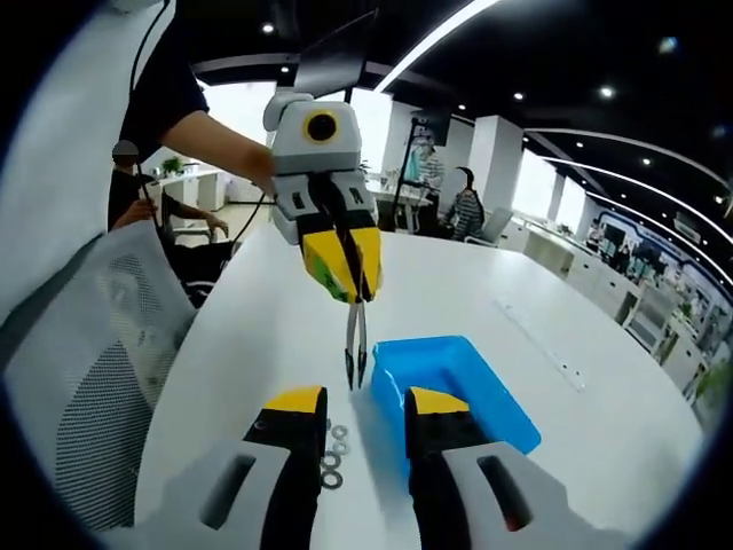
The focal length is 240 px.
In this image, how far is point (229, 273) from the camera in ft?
1.356

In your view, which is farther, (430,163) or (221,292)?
(430,163)

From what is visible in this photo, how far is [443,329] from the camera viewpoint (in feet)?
1.239

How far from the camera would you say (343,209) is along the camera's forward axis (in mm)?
172

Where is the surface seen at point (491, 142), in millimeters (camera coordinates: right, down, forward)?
(2162, -2413, 3338)

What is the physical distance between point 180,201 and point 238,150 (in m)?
3.362

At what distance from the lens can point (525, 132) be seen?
338.5cm

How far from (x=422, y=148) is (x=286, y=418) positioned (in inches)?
84.47

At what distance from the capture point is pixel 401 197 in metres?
2.199

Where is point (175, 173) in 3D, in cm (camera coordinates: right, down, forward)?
(-285.7, -158.5, 247.4)

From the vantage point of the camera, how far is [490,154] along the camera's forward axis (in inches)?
134.51

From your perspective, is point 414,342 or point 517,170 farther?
point 517,170

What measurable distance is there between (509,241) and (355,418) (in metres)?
3.465

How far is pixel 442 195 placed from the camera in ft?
7.633

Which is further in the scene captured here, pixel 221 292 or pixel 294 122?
pixel 221 292

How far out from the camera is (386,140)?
3.978 meters

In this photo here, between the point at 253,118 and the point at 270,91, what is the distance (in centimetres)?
62.6
